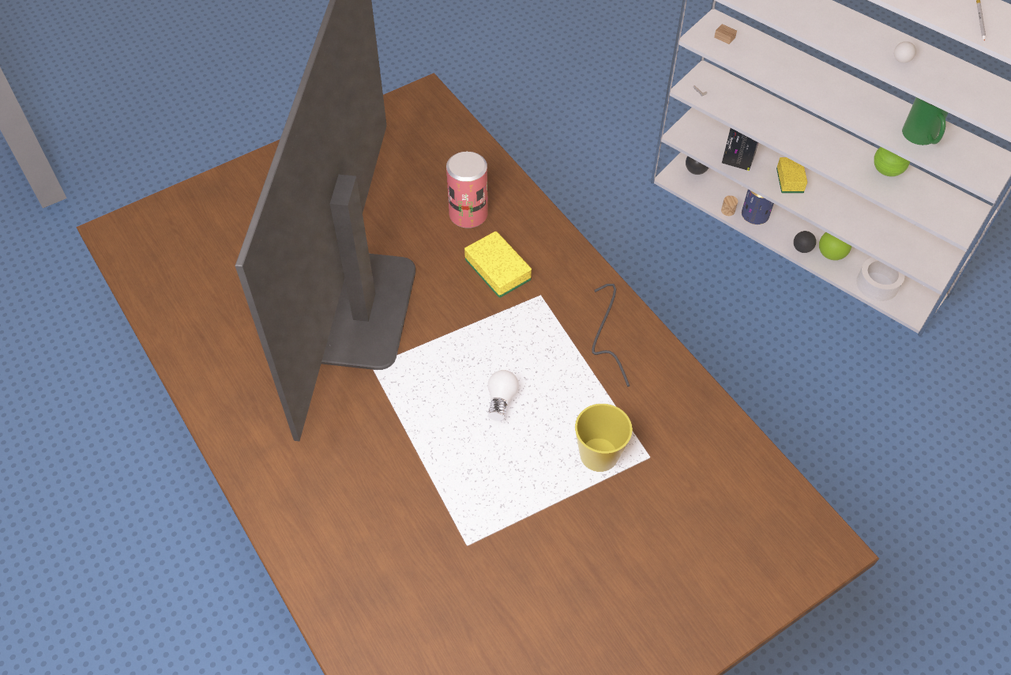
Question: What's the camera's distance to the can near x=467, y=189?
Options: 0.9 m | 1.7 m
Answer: 1.7 m

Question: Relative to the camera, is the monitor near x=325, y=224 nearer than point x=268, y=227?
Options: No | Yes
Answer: No

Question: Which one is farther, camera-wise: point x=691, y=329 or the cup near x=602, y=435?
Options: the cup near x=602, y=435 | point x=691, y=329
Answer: point x=691, y=329

